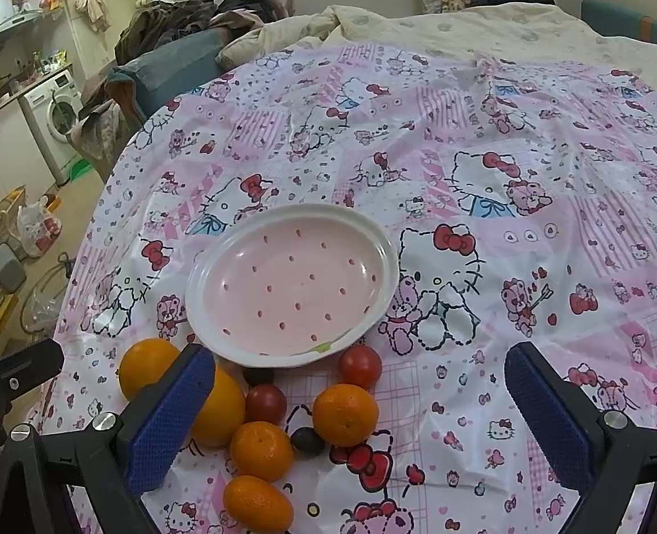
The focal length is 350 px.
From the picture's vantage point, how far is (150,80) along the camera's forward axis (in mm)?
502

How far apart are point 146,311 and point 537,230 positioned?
0.403m

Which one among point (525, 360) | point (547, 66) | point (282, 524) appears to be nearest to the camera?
point (525, 360)

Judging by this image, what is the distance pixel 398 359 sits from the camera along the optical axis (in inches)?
10.19

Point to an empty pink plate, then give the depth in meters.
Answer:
(292,282), 0.344 meters

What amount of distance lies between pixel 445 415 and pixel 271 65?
75.3cm

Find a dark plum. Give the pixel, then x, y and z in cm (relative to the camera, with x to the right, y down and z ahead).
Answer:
[307,440], at (-1.6, 11.6, 21.8)

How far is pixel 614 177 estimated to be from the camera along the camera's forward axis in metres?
0.320

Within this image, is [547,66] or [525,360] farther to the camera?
[547,66]

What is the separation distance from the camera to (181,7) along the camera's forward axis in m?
0.742

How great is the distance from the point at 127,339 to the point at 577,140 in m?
0.609

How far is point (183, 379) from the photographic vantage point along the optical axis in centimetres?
9.7

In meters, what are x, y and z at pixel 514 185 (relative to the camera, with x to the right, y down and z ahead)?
(0.214, -0.092, 0.360)

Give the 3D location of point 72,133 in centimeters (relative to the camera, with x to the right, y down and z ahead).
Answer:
(-71.3, -34.6, 72.8)

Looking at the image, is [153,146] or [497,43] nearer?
[153,146]

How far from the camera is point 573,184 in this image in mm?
313

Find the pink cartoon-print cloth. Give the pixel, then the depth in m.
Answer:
(575, 231), 0.286 m

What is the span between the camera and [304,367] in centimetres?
27.3

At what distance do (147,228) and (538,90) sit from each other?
0.677 metres

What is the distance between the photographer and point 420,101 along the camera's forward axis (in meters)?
0.513
